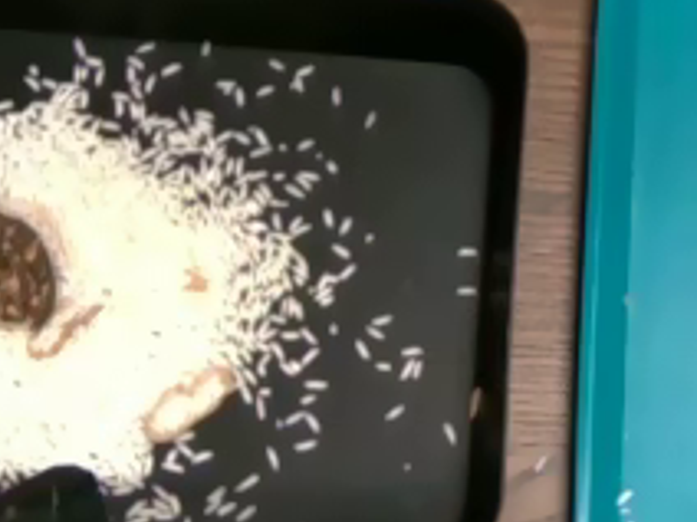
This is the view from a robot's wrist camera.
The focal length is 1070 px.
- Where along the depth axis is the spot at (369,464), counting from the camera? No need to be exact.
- It's 351 mm away.
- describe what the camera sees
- A pile of white rice with a few partly buried objects sits in a black tray on a wood-grain surface, with a teal object along the right side.
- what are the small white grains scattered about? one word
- Rice
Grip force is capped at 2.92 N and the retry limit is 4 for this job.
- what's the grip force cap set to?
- The grip force cap is 2.92 N.
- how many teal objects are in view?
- Just one
